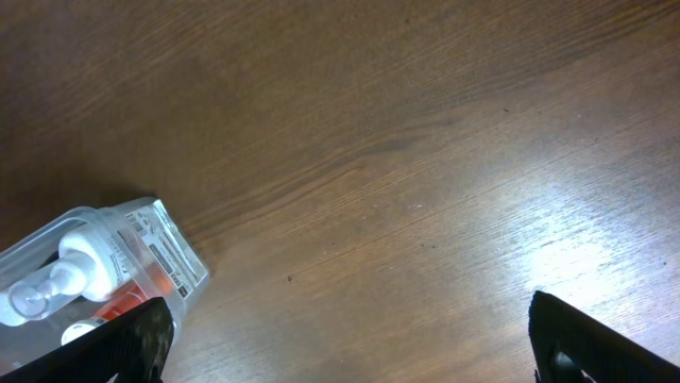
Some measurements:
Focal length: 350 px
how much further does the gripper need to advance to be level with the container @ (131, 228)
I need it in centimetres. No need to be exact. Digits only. 18
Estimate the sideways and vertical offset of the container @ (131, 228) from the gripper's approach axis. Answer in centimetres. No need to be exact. 17 left, 8 down
